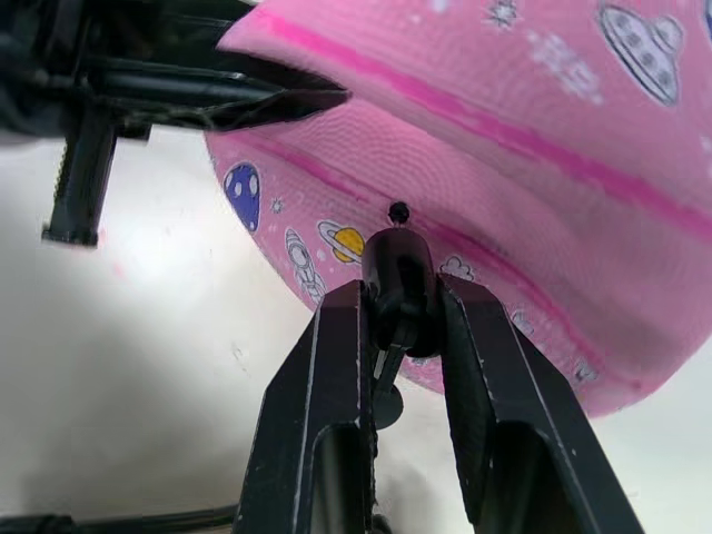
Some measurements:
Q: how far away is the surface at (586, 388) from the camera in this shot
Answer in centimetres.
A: 11.9 centimetres
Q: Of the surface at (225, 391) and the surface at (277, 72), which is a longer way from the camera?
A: The surface at (225, 391)
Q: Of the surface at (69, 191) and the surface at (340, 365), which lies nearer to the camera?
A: The surface at (340, 365)
